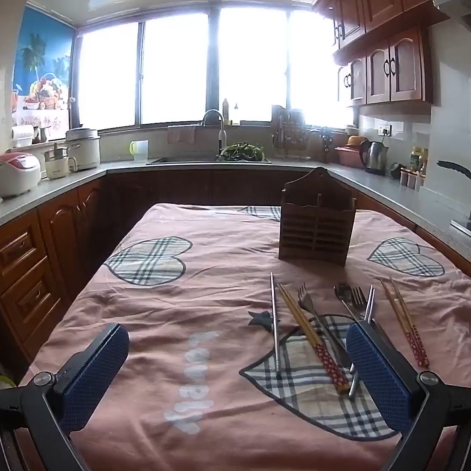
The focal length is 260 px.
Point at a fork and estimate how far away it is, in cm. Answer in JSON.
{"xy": [304, 297], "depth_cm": 40.1}
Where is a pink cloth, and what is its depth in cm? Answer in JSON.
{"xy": [242, 457], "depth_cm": 17.2}
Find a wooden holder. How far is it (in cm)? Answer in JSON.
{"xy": [318, 209], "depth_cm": 47.7}
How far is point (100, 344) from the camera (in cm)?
8.5
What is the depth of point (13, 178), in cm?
88.0
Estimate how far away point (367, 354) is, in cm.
8.8
